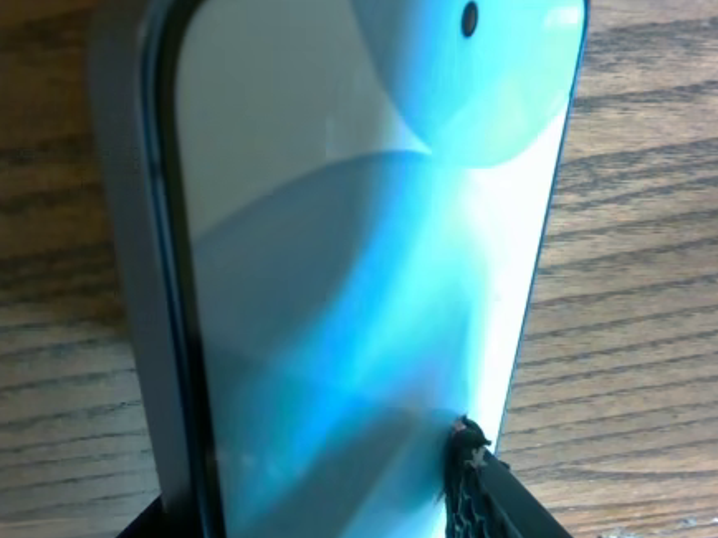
<question>How do I get my jaws over to the phone at (386, 212)? Need all three directions.
(A) right 0.9cm / up 4.8cm / back 0.1cm
(B) right 0.9cm / down 4.8cm / back 0.1cm</question>
<answer>A</answer>
